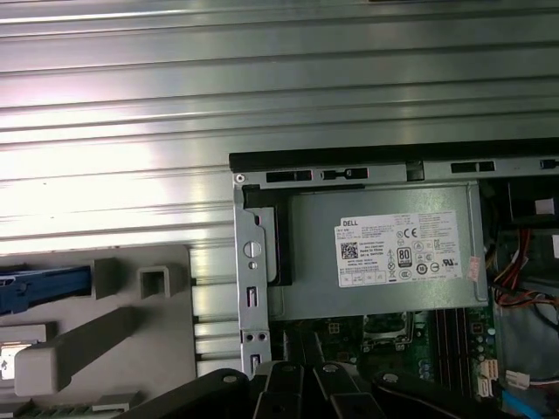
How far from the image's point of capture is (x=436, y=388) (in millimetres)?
101

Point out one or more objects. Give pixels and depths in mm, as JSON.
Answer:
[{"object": "fixture", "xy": [105, 336], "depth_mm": 299}]

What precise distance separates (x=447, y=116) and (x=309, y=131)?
6.15 inches

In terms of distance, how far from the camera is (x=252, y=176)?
0.205 metres

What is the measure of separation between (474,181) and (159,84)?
0.326 metres

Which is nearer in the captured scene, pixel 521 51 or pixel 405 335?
pixel 405 335

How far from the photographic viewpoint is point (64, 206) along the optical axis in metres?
0.369

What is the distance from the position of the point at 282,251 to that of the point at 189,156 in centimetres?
21.7

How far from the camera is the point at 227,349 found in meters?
0.364

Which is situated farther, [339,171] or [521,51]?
[521,51]

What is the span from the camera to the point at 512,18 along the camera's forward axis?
0.392 metres

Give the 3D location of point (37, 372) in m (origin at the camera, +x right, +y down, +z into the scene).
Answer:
(-0.153, 0.101, 0.217)

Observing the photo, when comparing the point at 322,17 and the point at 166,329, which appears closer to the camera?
the point at 166,329

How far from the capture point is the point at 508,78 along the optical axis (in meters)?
0.388

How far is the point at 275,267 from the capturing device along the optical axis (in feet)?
0.653

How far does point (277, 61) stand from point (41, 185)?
291mm

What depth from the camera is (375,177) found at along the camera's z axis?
0.206 m

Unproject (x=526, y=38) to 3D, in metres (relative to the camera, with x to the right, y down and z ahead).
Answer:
(0.282, -0.201, 0.391)
